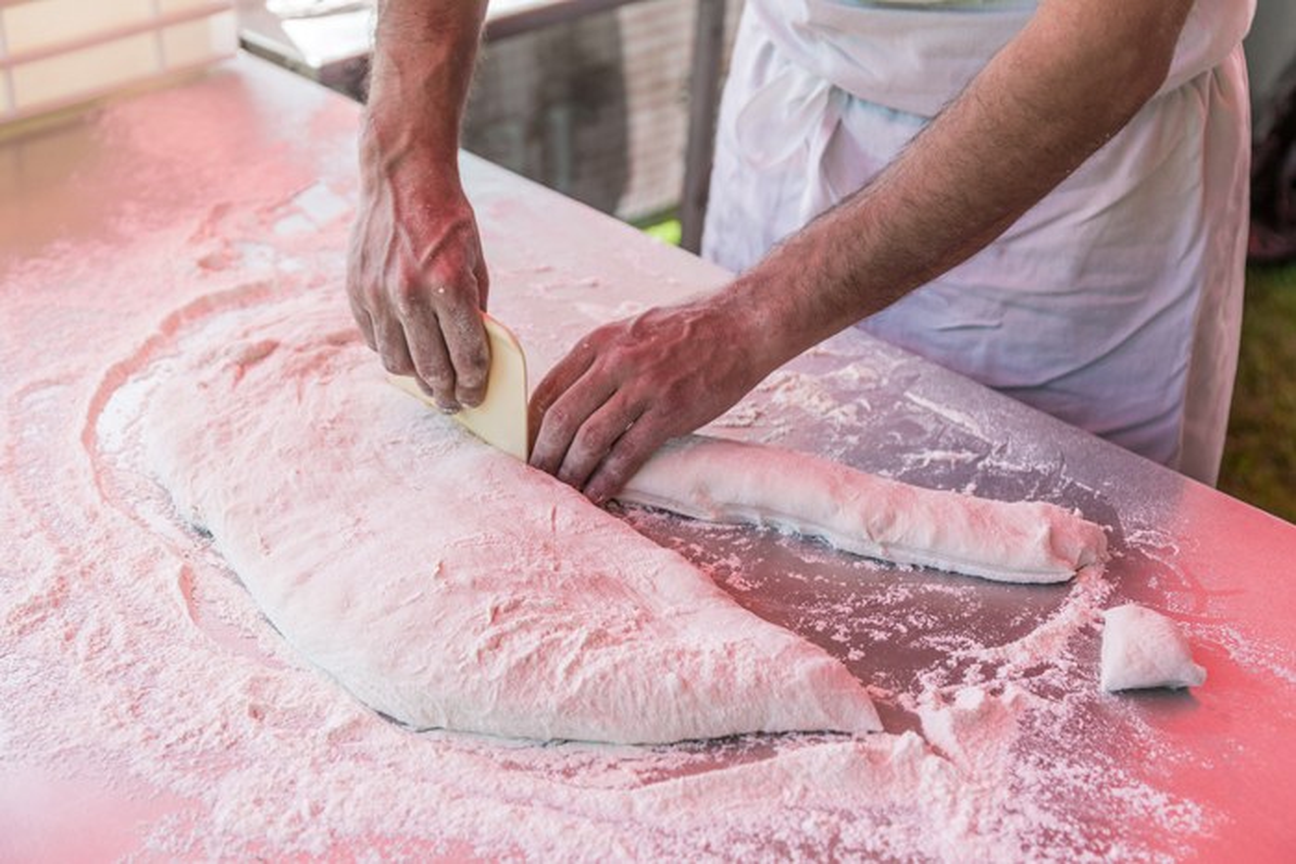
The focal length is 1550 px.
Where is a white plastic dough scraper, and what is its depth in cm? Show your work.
Position in the image: (497, 398)
Edges: (482, 313), (506, 452)
Size in pixels = sqrt((506 - 482)^2 + (452 - 313)^2) = 141 px
Physical size: about 9.4 cm
Depth = focal length * physical size / size in pixels = 1550 * 9.4 / 141 = 103.3 cm
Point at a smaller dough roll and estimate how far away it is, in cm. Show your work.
Position in the image: (865, 513)
Edges: (643, 469), (1102, 557)
Size in pixels = sqrt((1102 - 643)^2 + (557 - 469)^2) = 467 px
Physical size: about 30.0 cm
Depth = focal length * physical size / size in pixels = 1550 * 30.0 / 467 = 99.6 cm
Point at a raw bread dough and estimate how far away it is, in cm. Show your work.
Position in the image: (456, 559)
Edges: (156, 393), (861, 731)
Size in pixels = sqrt((861 - 156)^2 + (731 - 393)^2) = 782 px
Physical size: about 47.7 cm
Depth = focal length * physical size / size in pixels = 1550 * 47.7 / 782 = 94.5 cm
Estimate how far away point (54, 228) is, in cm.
130.2
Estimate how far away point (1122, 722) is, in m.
0.89
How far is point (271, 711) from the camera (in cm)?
88.4
